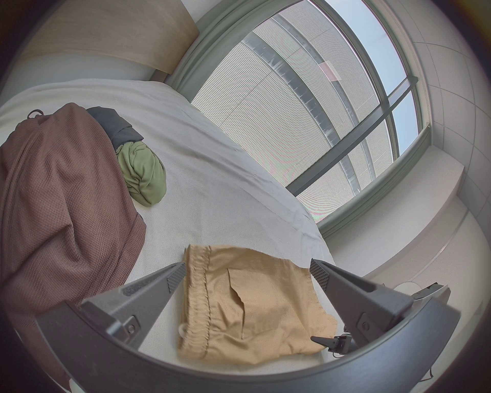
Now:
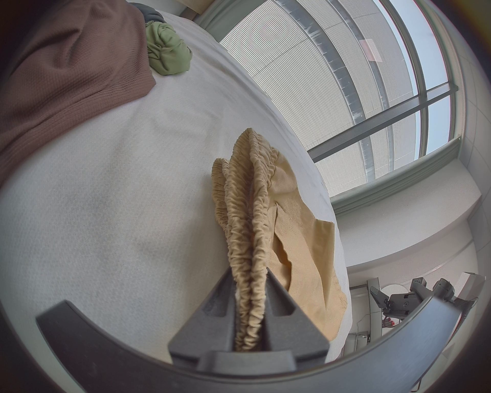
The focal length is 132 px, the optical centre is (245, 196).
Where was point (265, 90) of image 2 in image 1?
[239, 140]
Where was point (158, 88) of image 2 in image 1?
[149, 228]
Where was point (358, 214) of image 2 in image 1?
[349, 230]
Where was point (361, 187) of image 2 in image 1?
[346, 205]
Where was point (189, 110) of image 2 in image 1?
[176, 239]
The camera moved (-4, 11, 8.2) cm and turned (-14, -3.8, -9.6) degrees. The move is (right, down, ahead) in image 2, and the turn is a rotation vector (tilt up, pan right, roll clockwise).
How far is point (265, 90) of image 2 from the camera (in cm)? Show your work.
Match in image 1: (239, 140)
Lens distortion: too large to triangulate
Depth ~ 91.2 cm
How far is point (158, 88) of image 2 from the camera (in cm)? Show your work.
Match in image 1: (149, 228)
Lens distortion: too large to triangulate
Depth ~ 11.4 cm
